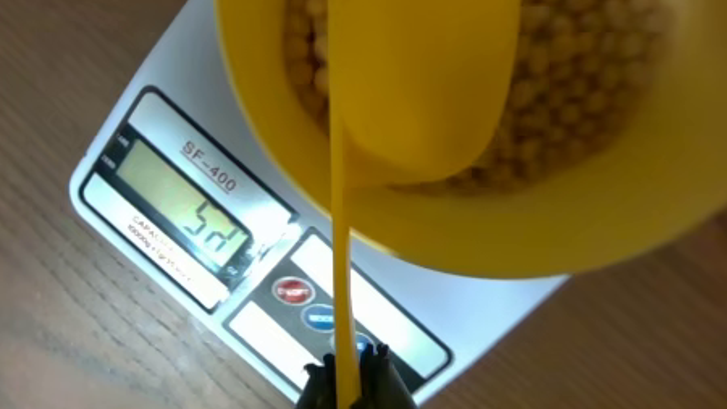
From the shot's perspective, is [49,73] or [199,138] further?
[49,73]

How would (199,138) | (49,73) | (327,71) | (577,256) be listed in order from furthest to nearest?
(49,73)
(199,138)
(327,71)
(577,256)

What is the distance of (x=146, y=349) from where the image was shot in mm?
217

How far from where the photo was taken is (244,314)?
0.191 meters

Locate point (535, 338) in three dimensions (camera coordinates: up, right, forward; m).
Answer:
(-0.051, 0.065, 0.200)

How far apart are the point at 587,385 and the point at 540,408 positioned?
2.0 centimetres

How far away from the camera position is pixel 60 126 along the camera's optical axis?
0.660ft

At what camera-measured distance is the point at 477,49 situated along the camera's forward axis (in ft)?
0.436

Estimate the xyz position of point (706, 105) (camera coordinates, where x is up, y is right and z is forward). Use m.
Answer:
(0.022, 0.076, 0.120)

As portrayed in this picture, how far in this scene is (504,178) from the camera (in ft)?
0.474

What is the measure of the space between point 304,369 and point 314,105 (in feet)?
0.350

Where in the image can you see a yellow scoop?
(427, 83)

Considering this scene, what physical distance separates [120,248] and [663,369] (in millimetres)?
208

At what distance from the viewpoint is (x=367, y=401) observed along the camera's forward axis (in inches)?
3.08

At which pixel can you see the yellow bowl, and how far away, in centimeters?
(561, 228), 12.0 centimeters

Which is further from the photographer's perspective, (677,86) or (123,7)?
(123,7)

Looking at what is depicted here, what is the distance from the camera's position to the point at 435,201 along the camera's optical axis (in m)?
0.135

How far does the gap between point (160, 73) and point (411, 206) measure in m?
0.100

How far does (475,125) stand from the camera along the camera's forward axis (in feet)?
0.447
